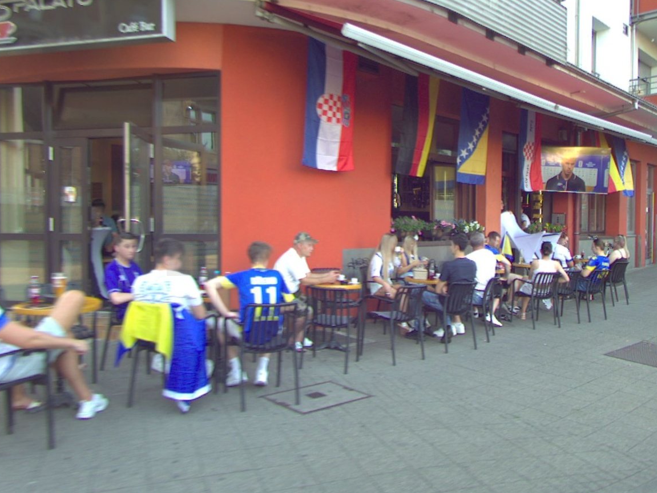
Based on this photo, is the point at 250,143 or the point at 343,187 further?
the point at 343,187

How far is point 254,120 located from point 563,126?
8.11 metres

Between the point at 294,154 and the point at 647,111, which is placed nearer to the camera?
the point at 294,154

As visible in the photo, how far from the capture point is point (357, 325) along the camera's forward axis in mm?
7247

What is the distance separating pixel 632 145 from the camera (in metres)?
15.3

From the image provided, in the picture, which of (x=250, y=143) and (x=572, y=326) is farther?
(x=572, y=326)

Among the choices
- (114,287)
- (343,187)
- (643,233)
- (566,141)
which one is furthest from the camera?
(643,233)

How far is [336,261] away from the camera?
25.4 feet

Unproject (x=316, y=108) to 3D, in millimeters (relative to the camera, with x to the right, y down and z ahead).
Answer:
(-150, -1674, 7139)

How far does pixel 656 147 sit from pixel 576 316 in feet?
34.5

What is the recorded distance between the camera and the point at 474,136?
9.30 m

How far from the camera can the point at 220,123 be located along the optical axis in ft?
23.2

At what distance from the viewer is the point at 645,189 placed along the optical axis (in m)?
16.1

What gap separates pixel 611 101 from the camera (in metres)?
12.0

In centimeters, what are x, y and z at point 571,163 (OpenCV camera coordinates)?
(521, -173, 1203)

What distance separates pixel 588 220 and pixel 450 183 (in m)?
5.60

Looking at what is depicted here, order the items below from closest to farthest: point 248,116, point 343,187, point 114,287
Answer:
point 114,287, point 248,116, point 343,187

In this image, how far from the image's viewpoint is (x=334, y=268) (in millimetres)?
6517

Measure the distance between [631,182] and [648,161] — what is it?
2.97 meters

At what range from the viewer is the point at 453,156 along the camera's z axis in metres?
9.93

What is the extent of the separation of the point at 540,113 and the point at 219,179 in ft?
23.1

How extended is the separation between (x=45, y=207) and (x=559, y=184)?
9831 mm

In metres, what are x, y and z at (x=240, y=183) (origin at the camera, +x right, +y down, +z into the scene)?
(-1.12, -0.77, 7.19)
